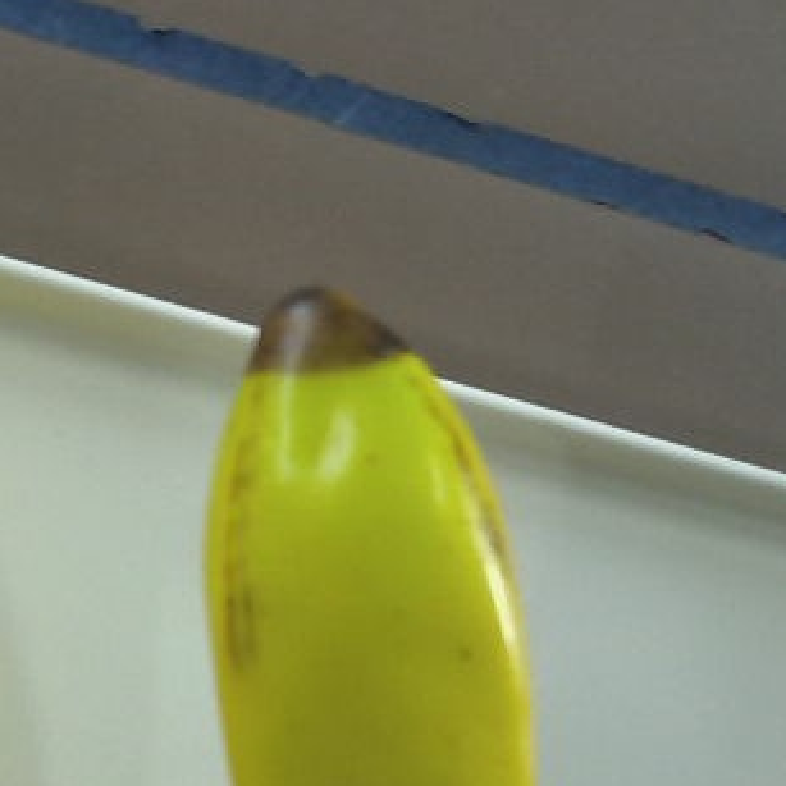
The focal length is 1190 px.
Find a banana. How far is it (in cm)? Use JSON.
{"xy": [362, 590], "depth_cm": 12.5}
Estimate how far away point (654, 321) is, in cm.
23.5
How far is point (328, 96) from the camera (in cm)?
23.2
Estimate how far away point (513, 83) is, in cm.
23.7
